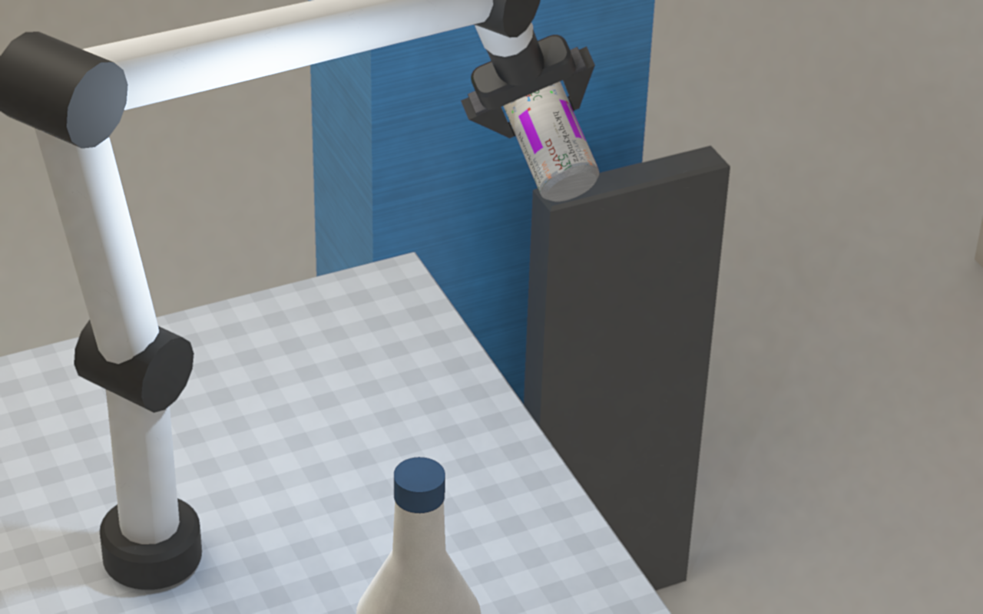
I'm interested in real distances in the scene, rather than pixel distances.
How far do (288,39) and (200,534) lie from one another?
0.382m

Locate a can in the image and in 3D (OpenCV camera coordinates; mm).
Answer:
(553, 143), at (52, -138, 1954)

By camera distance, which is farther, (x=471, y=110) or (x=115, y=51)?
(x=471, y=110)

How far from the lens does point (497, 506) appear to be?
1.754m

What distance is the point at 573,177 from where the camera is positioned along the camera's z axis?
195.1 cm

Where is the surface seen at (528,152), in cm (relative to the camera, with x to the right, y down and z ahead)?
(3.2, -13.1, 196.9)

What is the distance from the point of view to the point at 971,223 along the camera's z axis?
3672mm

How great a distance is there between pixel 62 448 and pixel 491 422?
33.4 centimetres

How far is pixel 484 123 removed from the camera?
1938mm

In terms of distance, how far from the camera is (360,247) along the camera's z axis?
2666mm

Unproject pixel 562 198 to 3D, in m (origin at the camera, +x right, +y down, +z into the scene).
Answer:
(0.061, -0.093, 1.980)

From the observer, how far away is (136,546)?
1.662 metres

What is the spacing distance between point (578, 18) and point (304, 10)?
101.6 cm

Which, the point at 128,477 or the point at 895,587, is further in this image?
the point at 895,587

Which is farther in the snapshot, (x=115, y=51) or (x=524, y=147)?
(x=524, y=147)

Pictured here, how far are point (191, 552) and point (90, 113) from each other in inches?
16.08

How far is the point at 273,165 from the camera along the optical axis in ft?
12.312

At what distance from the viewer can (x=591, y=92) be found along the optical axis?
2.628 meters
